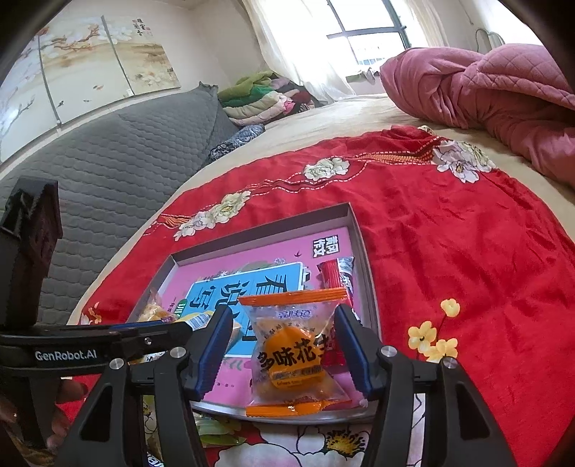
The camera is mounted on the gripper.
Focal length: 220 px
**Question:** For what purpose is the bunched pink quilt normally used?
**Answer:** It is normally used to keep a person warm in bed.

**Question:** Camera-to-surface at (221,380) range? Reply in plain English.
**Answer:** Depth: 16.5 centimeters.

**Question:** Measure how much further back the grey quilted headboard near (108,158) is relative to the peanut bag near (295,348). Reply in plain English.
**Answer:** 52.0 centimeters more distance.

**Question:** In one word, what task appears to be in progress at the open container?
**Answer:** Packing

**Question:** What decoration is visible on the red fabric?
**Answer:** Embroidered flowers and vines

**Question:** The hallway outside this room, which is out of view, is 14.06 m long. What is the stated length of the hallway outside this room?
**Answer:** The hallway is stated to be 14.06 m long.

